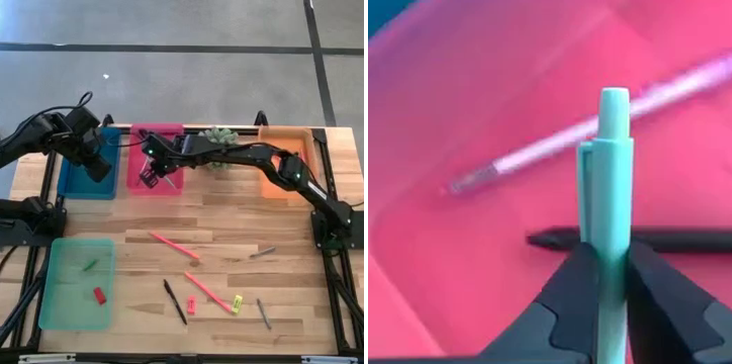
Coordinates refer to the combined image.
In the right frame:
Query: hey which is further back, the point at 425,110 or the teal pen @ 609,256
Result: point at 425,110
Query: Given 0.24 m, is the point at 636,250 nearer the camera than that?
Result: yes
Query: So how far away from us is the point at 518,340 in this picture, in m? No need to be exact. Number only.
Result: 0.06
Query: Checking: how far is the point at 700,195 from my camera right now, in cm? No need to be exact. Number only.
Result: 18
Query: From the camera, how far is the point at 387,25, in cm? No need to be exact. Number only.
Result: 21
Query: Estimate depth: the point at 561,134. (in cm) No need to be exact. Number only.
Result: 19
